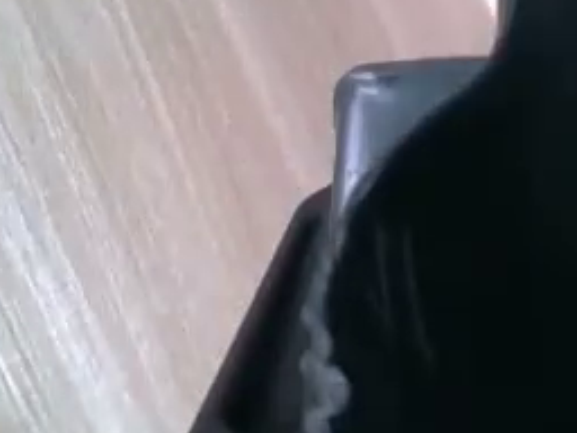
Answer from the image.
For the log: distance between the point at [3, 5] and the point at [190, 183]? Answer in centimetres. Around 10.2 centimetres, point to point.
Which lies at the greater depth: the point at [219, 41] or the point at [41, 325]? the point at [219, 41]
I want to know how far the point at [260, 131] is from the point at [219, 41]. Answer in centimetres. Around 4.9 centimetres, point to point.
